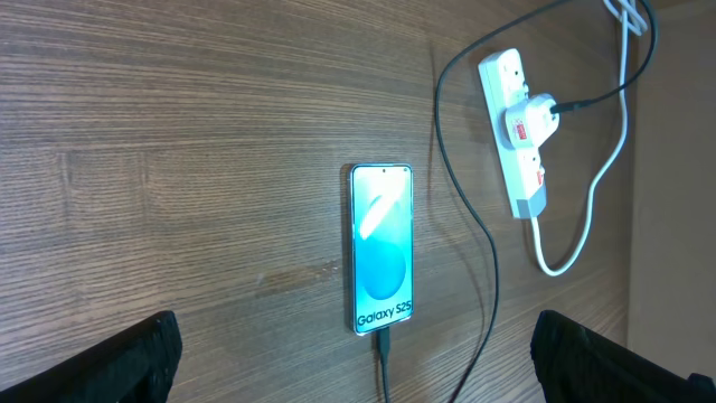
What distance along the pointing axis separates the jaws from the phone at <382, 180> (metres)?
Roughly 0.22 metres.

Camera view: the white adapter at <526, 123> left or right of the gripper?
The white adapter at <526, 123>? right.

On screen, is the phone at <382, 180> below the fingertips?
No.

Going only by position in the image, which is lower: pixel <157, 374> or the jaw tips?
Pixel <157, 374> is lower in the image.

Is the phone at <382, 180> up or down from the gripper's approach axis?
It's down.

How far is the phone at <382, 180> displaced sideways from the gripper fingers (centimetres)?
Close to 2 centimetres right.

